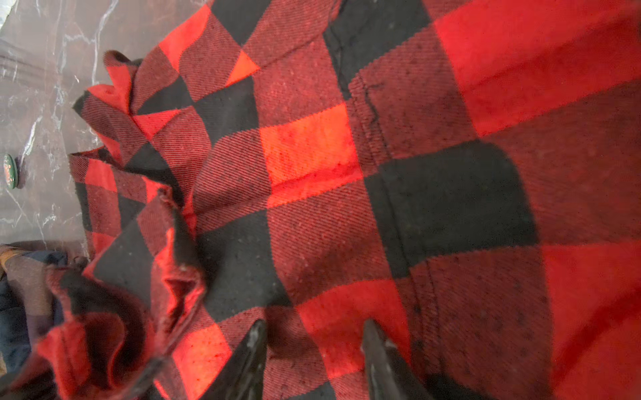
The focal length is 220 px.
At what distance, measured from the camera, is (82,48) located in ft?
0.715

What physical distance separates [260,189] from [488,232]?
84 millimetres

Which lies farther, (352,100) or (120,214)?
(120,214)

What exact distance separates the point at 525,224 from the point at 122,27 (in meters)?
0.282

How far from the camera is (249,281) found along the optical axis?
9.2 cm

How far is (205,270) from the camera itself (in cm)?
10.0

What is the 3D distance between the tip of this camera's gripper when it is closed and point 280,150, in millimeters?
72

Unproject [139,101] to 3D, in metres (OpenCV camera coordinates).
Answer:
(-0.100, -0.055, 0.130)

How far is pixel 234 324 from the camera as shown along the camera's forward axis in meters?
0.098

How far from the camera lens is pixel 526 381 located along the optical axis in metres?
0.069

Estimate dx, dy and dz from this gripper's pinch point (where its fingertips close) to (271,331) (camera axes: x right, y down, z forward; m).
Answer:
(-0.016, 0.001, 0.001)

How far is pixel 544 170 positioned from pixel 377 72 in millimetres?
59

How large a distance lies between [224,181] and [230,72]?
5.0cm

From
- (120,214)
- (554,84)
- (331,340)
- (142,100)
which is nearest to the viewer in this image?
(554,84)

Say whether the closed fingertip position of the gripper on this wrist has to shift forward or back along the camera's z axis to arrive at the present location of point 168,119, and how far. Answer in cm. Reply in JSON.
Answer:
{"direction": "forward", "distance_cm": 3.3}

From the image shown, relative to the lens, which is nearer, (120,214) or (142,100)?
(142,100)

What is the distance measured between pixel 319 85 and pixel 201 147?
0.233 ft

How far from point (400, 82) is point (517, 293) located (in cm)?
7.4

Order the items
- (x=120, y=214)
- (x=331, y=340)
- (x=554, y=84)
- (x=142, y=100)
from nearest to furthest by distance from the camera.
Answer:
(x=554, y=84) < (x=331, y=340) < (x=142, y=100) < (x=120, y=214)

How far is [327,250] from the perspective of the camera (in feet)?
0.272

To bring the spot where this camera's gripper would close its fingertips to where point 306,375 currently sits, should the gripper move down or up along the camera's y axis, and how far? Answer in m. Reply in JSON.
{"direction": "down", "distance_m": 0.018}

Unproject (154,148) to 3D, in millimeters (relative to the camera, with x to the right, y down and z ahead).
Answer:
(-94, -30, 135)

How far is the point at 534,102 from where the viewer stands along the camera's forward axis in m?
0.067

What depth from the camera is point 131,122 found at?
0.132 metres

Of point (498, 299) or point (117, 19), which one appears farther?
point (117, 19)

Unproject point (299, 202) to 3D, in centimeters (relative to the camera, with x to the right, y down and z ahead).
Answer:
(-0.5, 0.0, 8.7)

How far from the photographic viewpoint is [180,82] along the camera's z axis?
12.3 cm
